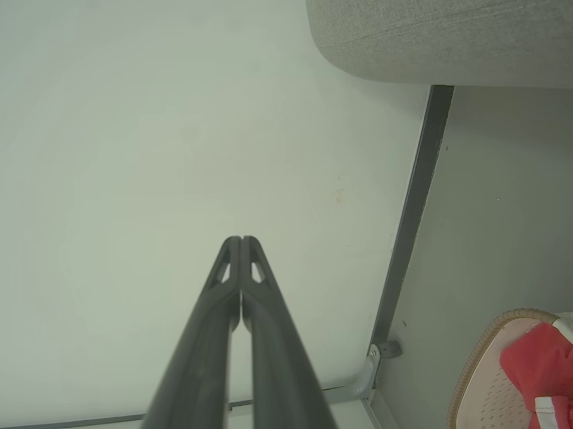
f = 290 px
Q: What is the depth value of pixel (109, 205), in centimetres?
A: The camera is 52.4 centimetres from pixel (109, 205).
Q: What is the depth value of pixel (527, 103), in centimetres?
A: The camera is 47.9 centimetres from pixel (527, 103).
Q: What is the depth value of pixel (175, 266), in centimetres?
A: The camera is 61.5 centimetres from pixel (175, 266).
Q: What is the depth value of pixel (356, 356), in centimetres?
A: The camera is 88.4 centimetres from pixel (356, 356).
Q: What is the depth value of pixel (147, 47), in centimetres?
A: The camera is 44.2 centimetres from pixel (147, 47).
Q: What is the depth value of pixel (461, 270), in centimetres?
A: The camera is 62.0 centimetres from pixel (461, 270).
